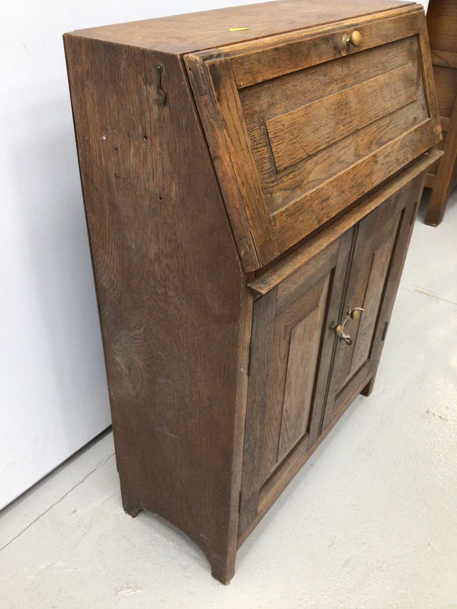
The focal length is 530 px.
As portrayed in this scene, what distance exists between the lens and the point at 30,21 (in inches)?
46.5

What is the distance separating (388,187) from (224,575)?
1.11 meters

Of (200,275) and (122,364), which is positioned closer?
(200,275)

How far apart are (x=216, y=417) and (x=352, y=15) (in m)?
0.93

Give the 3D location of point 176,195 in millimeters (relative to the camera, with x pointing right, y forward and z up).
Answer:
(-93, 944, 193)

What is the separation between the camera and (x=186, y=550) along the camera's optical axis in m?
1.54

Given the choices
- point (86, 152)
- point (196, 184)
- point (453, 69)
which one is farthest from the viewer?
point (453, 69)

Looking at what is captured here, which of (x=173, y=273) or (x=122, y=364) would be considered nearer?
(x=173, y=273)

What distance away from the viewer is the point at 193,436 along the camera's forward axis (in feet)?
4.08

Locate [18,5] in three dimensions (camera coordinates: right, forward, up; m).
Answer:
(-0.45, 1.14, 0.64)

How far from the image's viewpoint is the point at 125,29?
1.02 m

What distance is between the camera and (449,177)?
3.30 meters

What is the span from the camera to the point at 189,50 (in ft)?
2.68

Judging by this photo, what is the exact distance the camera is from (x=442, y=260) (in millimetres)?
3062

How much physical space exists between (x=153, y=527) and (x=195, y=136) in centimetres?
122

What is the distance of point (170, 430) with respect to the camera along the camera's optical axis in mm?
1298

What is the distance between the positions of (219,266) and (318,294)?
0.43 metres

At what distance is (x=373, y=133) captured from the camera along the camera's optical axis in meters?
1.26

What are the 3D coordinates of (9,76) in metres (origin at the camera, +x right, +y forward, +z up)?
(-0.48, 1.18, 0.50)

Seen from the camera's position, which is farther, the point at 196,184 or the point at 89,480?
the point at 89,480

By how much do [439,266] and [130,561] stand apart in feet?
7.50

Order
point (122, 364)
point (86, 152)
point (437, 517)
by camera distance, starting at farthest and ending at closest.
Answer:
point (437, 517)
point (122, 364)
point (86, 152)

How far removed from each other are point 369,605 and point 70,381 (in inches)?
41.9
